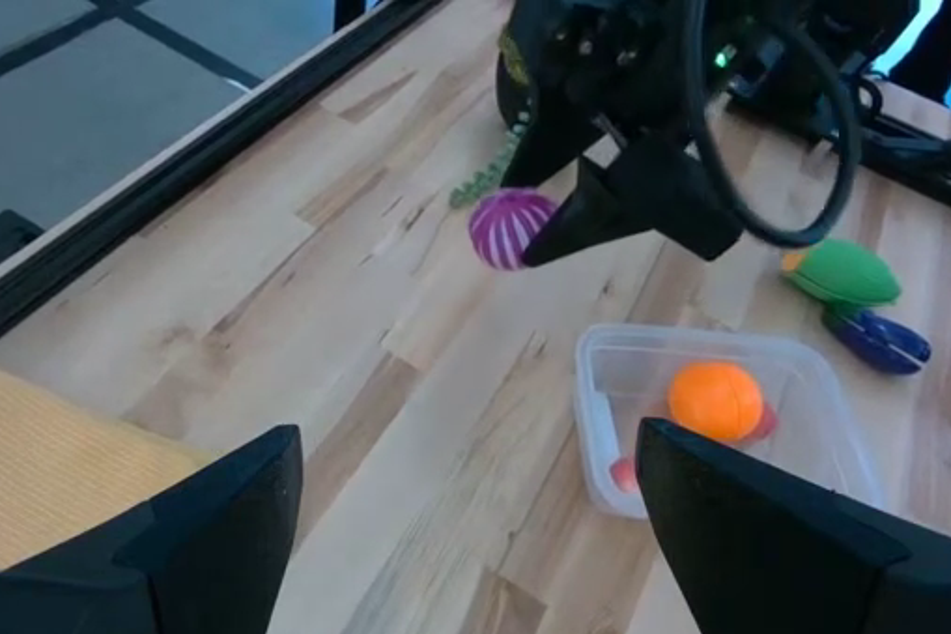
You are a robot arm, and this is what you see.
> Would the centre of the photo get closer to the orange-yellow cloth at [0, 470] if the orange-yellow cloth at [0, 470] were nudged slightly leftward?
no
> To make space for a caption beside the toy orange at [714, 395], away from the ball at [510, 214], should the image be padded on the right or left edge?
right
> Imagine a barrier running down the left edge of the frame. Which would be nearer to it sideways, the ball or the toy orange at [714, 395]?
the ball
